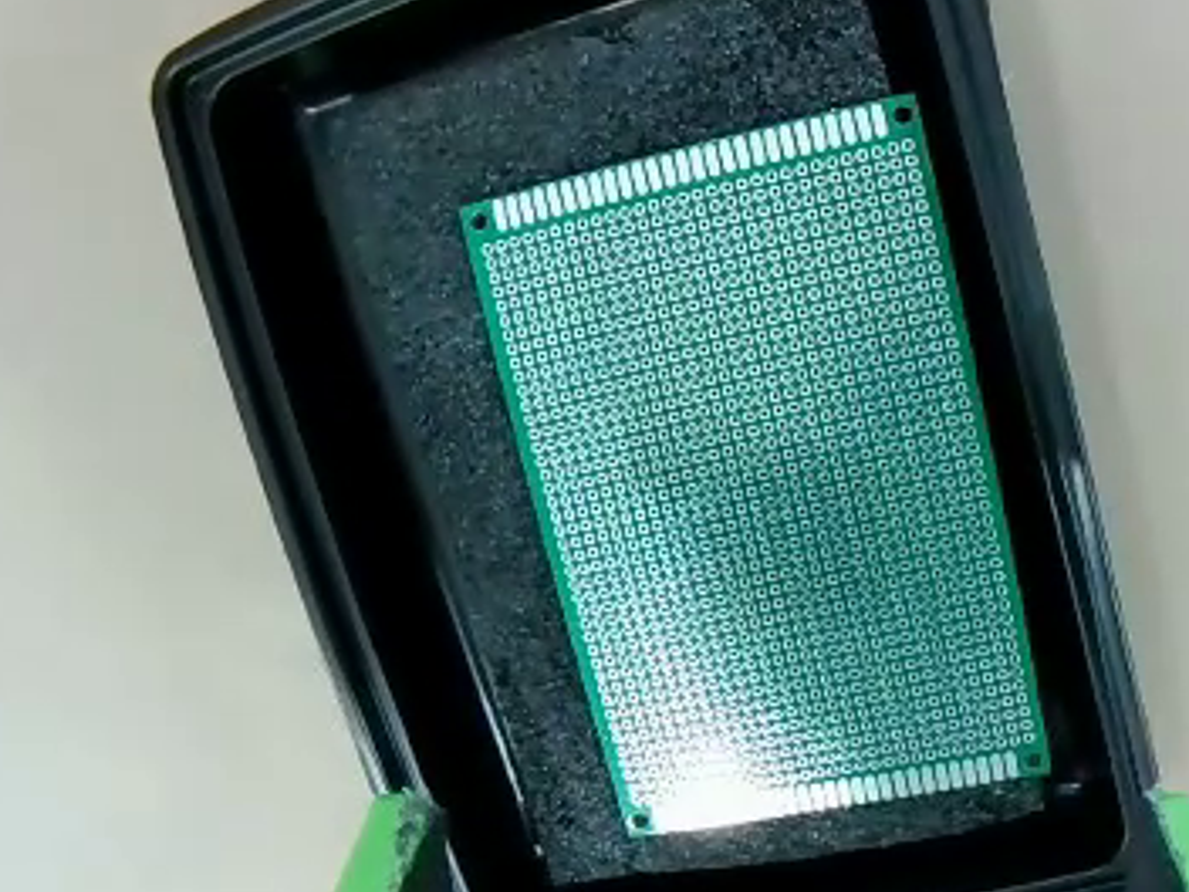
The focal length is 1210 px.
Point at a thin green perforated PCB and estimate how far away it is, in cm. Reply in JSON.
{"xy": [727, 315], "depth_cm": 20.3}
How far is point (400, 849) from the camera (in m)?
0.122
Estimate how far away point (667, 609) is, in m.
0.216
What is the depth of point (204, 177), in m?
0.191
